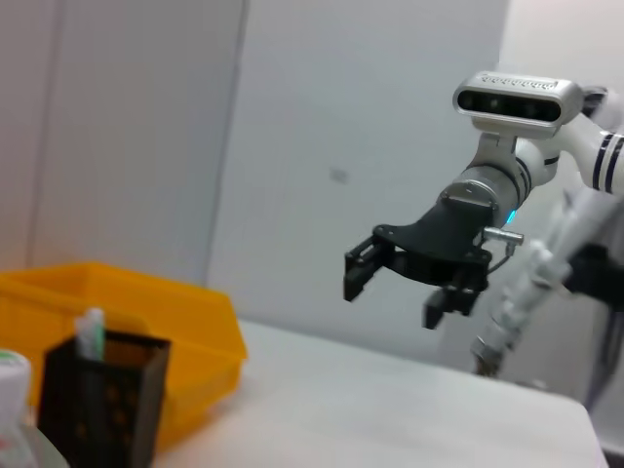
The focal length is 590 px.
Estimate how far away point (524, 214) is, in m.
2.500
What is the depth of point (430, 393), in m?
0.765
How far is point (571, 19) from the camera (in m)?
2.326
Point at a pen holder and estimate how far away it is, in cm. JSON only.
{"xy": [100, 405], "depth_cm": 41.6}
